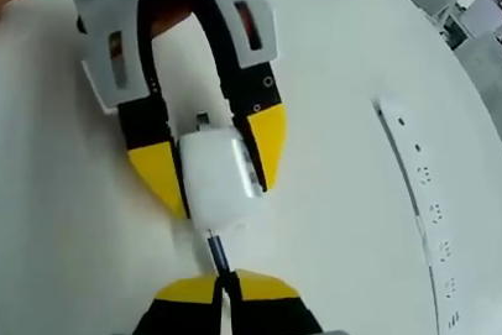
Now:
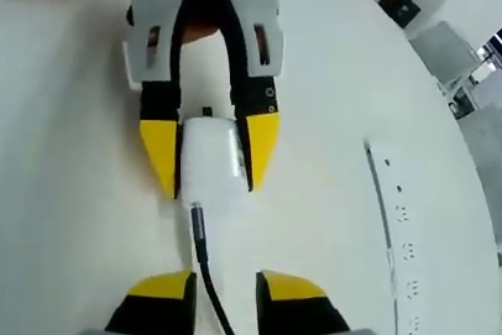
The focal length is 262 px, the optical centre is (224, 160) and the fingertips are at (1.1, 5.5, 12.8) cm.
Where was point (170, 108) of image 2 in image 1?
[157, 124]
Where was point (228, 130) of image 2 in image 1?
[230, 141]
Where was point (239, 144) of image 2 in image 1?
[246, 154]
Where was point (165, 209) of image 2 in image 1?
[179, 236]
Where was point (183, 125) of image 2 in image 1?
[179, 144]
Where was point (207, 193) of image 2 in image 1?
[220, 219]
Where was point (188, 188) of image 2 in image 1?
[200, 216]
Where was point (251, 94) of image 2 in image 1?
[247, 88]
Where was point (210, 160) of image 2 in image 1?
[218, 183]
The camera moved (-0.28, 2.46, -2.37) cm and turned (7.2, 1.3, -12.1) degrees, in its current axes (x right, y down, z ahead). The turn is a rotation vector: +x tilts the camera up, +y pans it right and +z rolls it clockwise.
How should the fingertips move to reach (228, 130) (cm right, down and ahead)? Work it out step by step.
Same point in image 1: (230, 141)
Lens distortion: small
With the camera's turn undone = (230, 141) rotated by (-7.2, -1.3, 12.1) degrees = (224, 175)
Disparity in y = 175 - 130 = 45 px
Pixels from centre = 175 - 160 = 15 px
Depth = (focal length * move down - pixels from centre * move ahead) / disparity = (262 * 2.46 - 15 * (-2.37)) / 45 = (644.52 - (-35.55)) / 45 = 680.07 / 45 = 15.1 cm
Right of the camera = (x - centre x) * depth / focal length = (228 - 224) * 15.1 / 262 = 0.2 cm
Down from the camera = (y - centre y) * depth / focal length = (130 - 160) * 15.1 / 262 = -1.7 cm
From the fingertips = (right, down, depth) - fingertips = (0.2, -1.7, 15.1) - (1.1, 5.5, 12.8) = (-0.9, -7.2, 2.3) cm
Between the fingers? no
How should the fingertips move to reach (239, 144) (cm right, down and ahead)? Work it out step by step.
Same point in image 1: (246, 154)
Lens distortion: small
With the camera's turn undone = (246, 154) rotated by (-7.2, -1.3, 12.1) degrees = (237, 191)
Disparity in y = 191 - 144 = 47 px
Pixels from centre = 191 - 160 = 31 px
Depth = (focal length * move down - pixels from centre * move ahead) / disparity = (262 * 2.46 - 31 * (-2.37)) / 47 = (644.52 - (-73.47)) / 47 = 717.99 / 47 = 15.3 cm
Right of the camera = (x - centre x) * depth / focal length = (239 - 224) * 15.3 / 262 = 0.9 cm
Down from the camera = (y - centre y) * depth / focal length = (144 - 160) * 15.3 / 262 = -0.9 cm
From the fingertips = (right, down, depth) - fingertips = (0.9, -0.9, 15.3) - (1.1, 5.5, 12.8) = (-0.2, -6.4, 2.5) cm
Between the fingers? no
